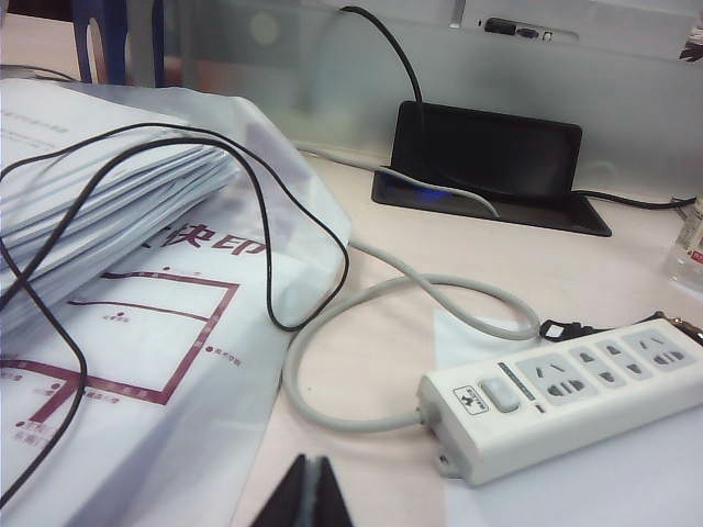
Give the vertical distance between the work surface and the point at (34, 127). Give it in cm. approximately 8.5 centimetres
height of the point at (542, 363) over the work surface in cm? approximately 3.6 centimetres
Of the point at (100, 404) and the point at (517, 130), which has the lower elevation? the point at (100, 404)
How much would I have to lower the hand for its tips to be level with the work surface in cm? approximately 14.6 centimetres
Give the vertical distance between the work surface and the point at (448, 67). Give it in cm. approximately 12.1 centimetres
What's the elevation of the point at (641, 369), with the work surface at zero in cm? approximately 3.5 centimetres
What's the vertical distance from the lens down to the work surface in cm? approximately 22.9 centimetres
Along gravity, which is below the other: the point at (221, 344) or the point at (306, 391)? the point at (306, 391)
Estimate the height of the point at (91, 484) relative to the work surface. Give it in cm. approximately 2.5 centimetres
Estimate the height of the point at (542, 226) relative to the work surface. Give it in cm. approximately 0.0 centimetres
